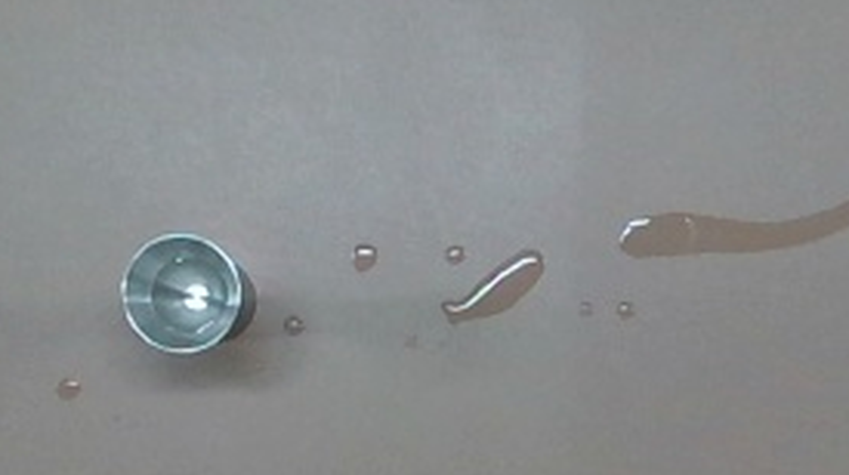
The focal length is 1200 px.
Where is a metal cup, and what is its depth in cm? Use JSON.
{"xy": [189, 297], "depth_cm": 54.1}
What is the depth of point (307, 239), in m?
0.596
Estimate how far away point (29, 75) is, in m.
0.582
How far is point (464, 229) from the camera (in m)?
0.599
